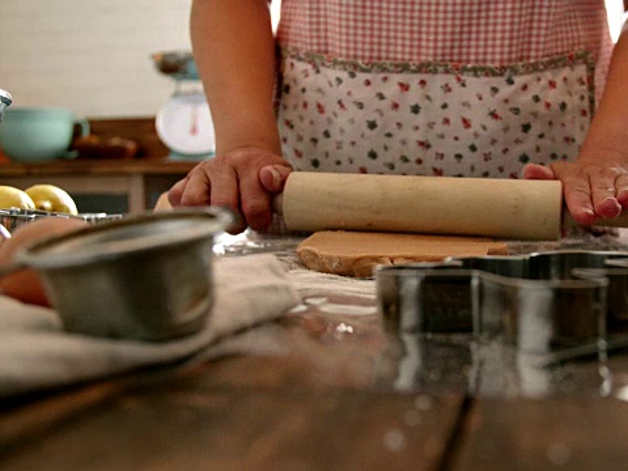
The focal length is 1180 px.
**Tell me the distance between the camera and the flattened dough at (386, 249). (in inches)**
34.0

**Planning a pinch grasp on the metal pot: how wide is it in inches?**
3.2

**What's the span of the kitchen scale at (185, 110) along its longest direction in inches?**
8.5

